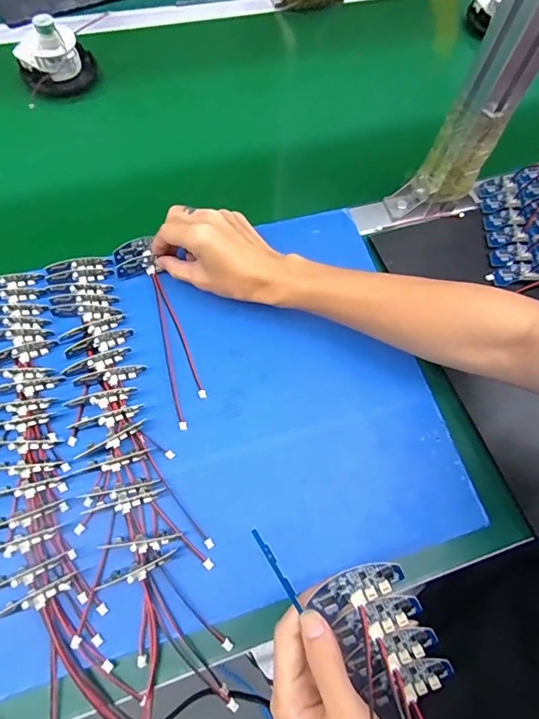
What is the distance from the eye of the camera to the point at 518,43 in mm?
351

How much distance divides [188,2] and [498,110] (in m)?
0.538

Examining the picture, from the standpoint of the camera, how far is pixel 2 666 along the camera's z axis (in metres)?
0.315

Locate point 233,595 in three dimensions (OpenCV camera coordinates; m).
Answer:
(-0.028, 0.186, 0.341)

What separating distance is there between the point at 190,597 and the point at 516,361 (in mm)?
314

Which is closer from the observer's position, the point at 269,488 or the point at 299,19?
the point at 269,488

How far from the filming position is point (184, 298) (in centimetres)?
44.4

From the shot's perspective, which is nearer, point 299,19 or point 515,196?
point 515,196

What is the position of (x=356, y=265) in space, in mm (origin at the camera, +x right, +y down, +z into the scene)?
(98, -106, 489)

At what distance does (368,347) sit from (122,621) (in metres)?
0.315

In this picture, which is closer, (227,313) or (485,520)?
(485,520)

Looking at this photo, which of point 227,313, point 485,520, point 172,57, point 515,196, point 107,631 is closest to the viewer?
point 107,631

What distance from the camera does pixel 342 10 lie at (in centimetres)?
70.4

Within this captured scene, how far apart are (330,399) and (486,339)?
14.3cm

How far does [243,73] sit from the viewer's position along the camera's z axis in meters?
0.755

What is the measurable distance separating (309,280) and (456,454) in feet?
0.686

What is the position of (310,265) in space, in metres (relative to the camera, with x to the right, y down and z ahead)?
(0.037, -0.085, 0.389)

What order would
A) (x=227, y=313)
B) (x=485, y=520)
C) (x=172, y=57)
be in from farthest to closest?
(x=172, y=57) → (x=227, y=313) → (x=485, y=520)

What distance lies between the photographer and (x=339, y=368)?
1.384 ft

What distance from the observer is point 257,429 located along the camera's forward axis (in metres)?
0.402

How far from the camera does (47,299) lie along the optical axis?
1.403 ft

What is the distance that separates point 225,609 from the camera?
0.337 meters

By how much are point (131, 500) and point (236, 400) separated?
0.125 m
